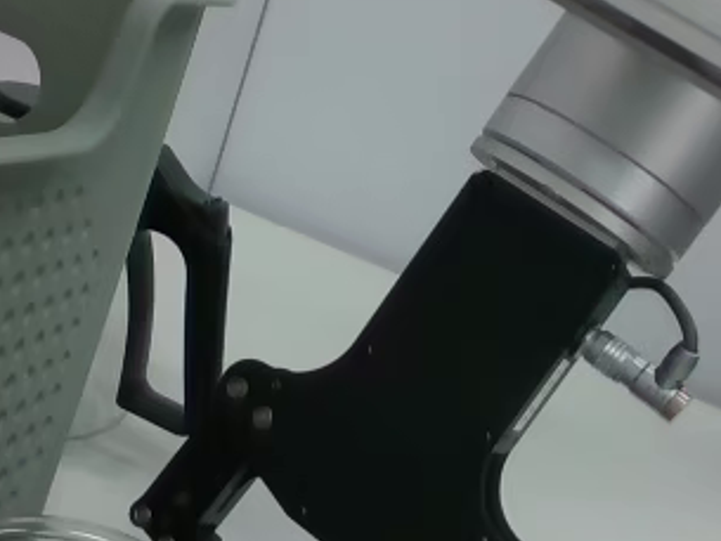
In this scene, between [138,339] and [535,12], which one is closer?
[138,339]

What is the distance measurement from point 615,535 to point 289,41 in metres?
0.467

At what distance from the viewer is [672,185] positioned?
1.052 ft

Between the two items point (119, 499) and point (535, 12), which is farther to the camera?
point (535, 12)

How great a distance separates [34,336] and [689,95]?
0.558 ft

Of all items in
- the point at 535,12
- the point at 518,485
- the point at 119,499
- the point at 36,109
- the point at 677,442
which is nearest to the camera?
the point at 36,109

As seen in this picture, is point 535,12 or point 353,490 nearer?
point 353,490

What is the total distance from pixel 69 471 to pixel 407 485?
232mm

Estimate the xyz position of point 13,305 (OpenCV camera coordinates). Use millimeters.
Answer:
(-84, 9, 346)

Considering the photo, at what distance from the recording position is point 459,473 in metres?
0.328

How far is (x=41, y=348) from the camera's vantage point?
0.374 metres

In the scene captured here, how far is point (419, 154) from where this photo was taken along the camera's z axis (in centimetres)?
97.0

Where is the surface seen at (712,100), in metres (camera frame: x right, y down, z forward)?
(0.073, -0.035, 0.311)

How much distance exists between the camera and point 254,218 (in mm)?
987

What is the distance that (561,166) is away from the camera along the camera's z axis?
0.322m

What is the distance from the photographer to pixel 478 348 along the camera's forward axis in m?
0.327

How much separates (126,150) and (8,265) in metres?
0.053

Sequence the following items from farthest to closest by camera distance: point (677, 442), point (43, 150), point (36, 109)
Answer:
point (677, 442)
point (36, 109)
point (43, 150)

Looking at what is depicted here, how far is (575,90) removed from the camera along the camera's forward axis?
0.322 meters

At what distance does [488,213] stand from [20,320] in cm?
11.9

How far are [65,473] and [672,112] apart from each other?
0.294 m

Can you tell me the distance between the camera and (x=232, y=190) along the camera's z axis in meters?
1.027

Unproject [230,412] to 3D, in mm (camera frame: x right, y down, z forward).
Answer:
(-32, 35, 348)
